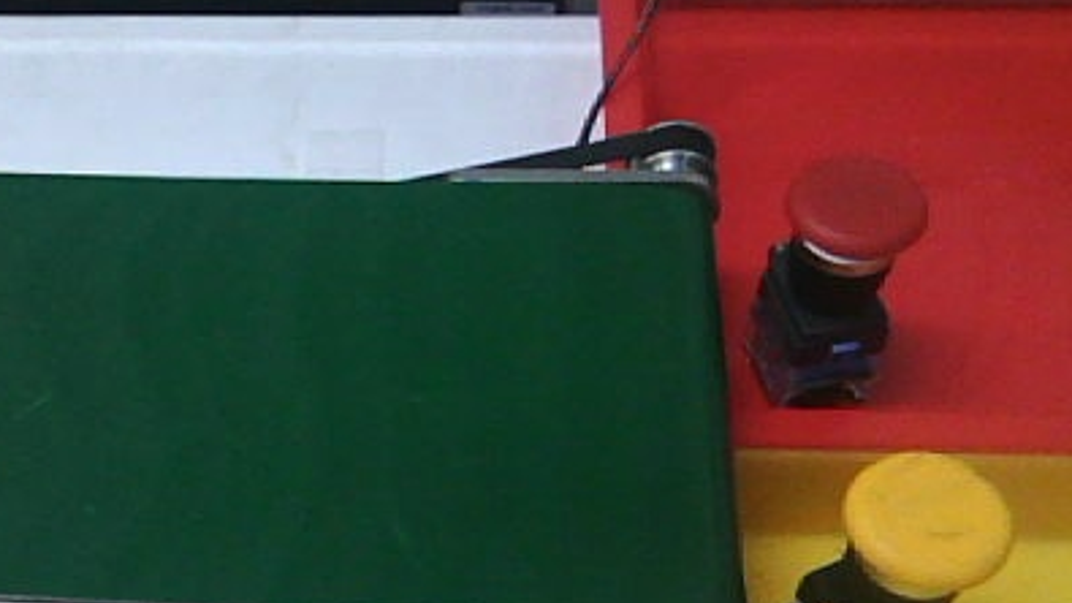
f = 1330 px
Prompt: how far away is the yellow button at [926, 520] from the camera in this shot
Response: 12.5 in, roughly.

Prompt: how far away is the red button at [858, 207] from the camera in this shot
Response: 14.7 in, roughly.

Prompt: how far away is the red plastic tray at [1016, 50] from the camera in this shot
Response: 20.4 in, roughly.

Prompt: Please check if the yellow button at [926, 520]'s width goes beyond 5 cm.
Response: No.

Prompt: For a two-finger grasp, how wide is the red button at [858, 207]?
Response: About 1.4 in, judging by the image.

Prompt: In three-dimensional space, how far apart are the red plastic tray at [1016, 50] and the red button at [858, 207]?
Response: 8.1 in

